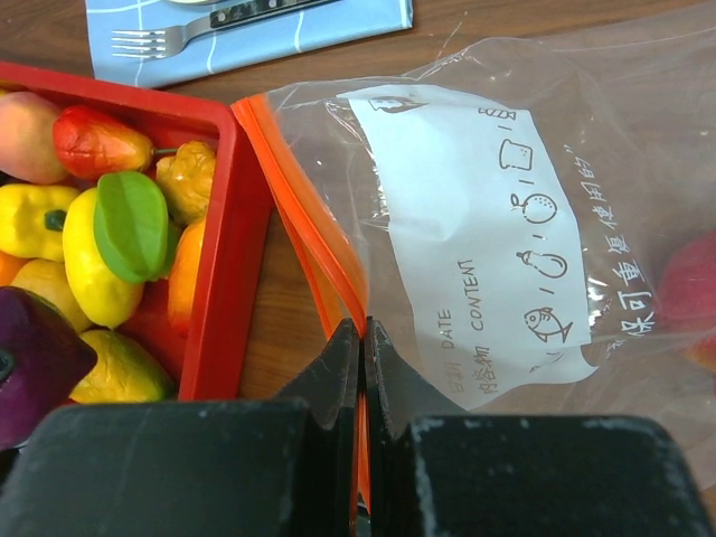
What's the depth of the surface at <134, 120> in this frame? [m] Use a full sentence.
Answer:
Along the camera's viewing axis, the surface at <134, 120> is 0.370 metres out.
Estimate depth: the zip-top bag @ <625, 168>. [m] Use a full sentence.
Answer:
Looking through the camera, the zip-top bag @ <625, 168> is about 0.252 metres away.
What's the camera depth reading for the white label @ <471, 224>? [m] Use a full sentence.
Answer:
Measured from the camera, the white label @ <471, 224> is 0.210 metres away.
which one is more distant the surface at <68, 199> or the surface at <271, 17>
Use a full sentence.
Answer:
In this photo, of the surface at <68, 199> and the surface at <271, 17>, the more distant one is the surface at <68, 199>.
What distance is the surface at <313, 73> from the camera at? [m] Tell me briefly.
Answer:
The depth of the surface at <313, 73> is 0.327 metres.
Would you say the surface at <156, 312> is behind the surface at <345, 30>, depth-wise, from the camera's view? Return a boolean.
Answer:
True
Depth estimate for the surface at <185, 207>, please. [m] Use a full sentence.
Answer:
In this image, the depth of the surface at <185, 207> is roughly 0.351 metres.
